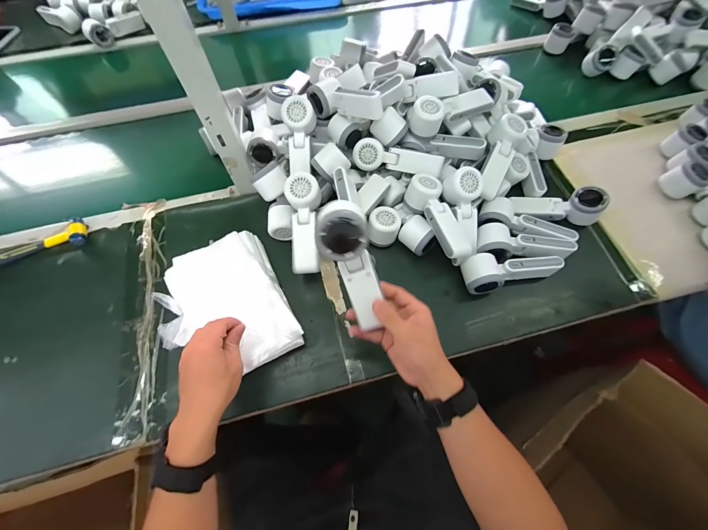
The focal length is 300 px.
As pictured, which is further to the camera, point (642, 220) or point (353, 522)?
point (642, 220)

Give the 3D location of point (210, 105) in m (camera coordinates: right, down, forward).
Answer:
(-0.216, -0.240, 0.454)

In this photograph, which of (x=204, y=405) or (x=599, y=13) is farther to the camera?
(x=599, y=13)

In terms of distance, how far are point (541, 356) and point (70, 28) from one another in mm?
1904

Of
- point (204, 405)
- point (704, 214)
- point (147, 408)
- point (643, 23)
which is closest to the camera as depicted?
point (204, 405)

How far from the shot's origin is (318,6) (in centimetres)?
98.5

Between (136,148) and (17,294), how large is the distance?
1.866 metres

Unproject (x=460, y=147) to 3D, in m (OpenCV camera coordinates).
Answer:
(0.201, -0.223, 0.573)

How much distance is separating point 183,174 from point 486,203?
2223 mm

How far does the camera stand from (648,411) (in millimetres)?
785

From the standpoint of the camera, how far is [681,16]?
730 mm

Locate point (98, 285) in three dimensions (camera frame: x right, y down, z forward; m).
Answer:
(-0.456, 0.036, 0.538)

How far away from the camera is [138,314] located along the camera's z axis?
0.514 meters

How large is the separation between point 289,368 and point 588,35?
1.127 metres

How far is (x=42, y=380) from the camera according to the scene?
47.4 centimetres

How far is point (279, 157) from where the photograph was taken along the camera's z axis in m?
0.586

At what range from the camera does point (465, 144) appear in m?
0.566

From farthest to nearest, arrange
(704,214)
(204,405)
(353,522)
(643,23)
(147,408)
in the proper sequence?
(643,23)
(704,214)
(353,522)
(147,408)
(204,405)

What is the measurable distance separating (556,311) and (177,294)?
0.634 m

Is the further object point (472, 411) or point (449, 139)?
point (449, 139)

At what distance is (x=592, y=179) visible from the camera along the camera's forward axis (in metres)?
0.635

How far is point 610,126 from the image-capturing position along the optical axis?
27.16 inches

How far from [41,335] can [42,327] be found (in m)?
0.013
